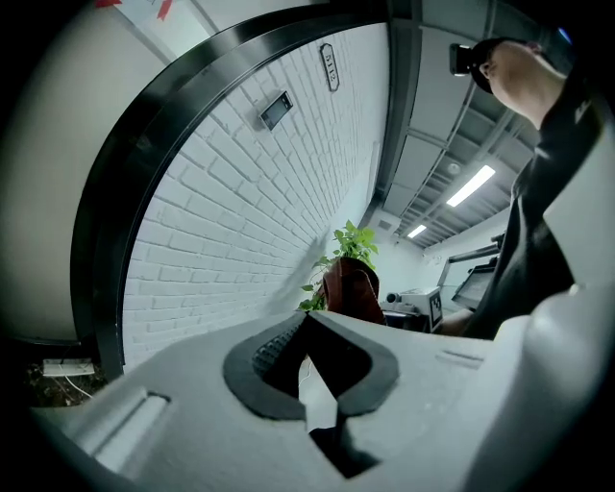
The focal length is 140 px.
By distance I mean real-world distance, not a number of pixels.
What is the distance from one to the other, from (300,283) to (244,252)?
1.105m

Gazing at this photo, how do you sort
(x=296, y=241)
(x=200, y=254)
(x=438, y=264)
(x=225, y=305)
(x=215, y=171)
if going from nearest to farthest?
(x=215, y=171) < (x=200, y=254) < (x=225, y=305) < (x=296, y=241) < (x=438, y=264)

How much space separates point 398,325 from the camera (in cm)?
17.1

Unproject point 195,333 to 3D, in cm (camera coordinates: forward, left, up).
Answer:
(54.9, 56.4, -44.7)

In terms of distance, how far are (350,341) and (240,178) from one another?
0.546 m

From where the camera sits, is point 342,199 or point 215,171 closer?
point 215,171

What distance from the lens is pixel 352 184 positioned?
1.625 m

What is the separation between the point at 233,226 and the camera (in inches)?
20.63

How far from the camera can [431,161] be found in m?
1.746

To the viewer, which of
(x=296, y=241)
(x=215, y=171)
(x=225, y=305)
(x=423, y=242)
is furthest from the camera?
(x=423, y=242)

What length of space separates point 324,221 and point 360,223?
268.6cm

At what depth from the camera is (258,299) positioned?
95.4 centimetres

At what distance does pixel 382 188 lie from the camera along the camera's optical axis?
352.0 cm

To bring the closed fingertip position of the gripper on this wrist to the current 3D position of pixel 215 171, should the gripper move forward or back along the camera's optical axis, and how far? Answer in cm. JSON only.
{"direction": "forward", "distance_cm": 25.7}

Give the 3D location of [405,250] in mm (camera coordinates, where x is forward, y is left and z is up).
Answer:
(4504, -3361, -189)

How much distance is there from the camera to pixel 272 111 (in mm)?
378

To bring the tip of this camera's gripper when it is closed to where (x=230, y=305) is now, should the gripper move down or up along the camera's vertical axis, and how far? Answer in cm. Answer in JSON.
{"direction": "down", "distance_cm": 28.1}

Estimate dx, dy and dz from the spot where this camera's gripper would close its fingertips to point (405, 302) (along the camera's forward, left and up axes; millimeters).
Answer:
(104, -159, -46)

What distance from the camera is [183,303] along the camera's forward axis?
17.40 inches

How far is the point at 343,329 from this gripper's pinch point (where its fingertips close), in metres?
0.034

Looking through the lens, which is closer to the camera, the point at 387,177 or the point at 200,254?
the point at 200,254

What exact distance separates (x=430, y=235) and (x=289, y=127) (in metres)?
5.586

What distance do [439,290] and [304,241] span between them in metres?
1.031

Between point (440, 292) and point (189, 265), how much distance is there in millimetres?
687

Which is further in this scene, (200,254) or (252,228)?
(252,228)

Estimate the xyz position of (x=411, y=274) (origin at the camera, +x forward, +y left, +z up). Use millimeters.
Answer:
(4154, -3412, -974)

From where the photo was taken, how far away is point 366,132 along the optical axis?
1.261 meters
